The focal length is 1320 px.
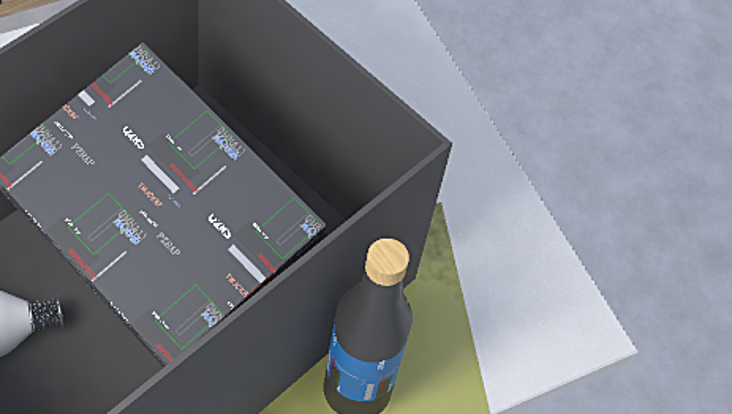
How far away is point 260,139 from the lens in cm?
127.4

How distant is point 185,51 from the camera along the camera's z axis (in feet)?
4.070

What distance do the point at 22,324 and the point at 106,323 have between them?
8.0 centimetres

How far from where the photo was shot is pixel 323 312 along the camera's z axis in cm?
107.5

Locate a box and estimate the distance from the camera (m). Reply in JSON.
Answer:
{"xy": [157, 204], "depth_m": 1.028}

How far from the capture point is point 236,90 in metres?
1.248

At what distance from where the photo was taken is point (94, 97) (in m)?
1.057

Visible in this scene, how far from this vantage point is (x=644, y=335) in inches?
86.20

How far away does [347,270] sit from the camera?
3.440 ft

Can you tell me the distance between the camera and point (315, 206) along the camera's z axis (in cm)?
124.3

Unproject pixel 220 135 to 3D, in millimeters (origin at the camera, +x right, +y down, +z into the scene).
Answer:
(-116, -57, 1049)

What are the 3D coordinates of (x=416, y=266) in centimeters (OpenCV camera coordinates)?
(4.6, 5.3, 119.1)
